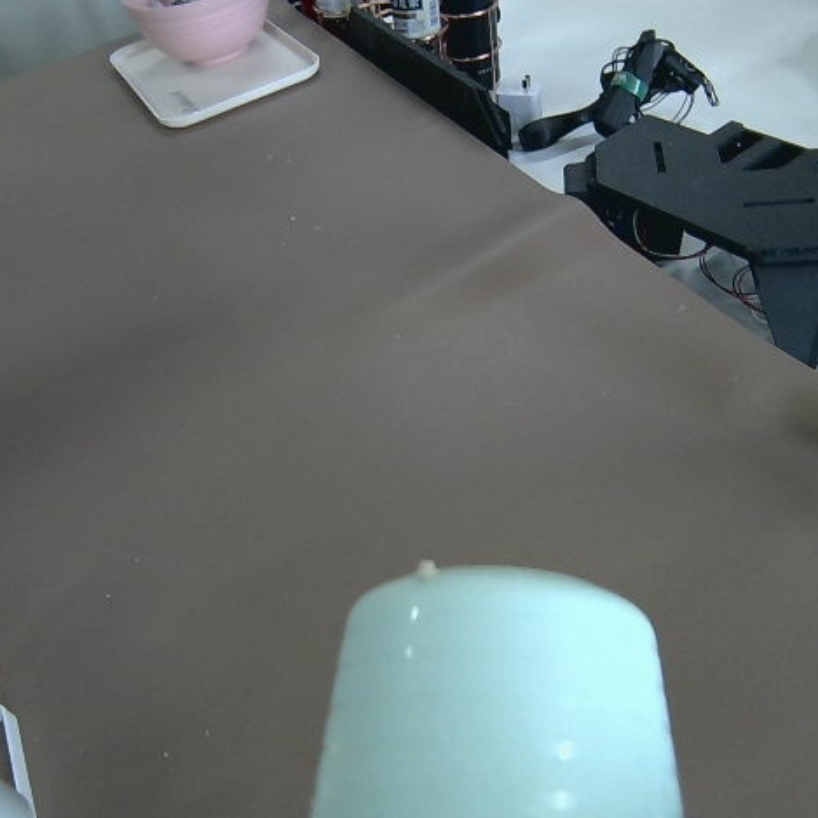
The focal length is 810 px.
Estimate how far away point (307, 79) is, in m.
1.018
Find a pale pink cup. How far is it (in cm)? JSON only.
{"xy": [208, 30], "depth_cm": 102.6}
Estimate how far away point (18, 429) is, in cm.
64.6
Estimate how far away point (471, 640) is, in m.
0.128
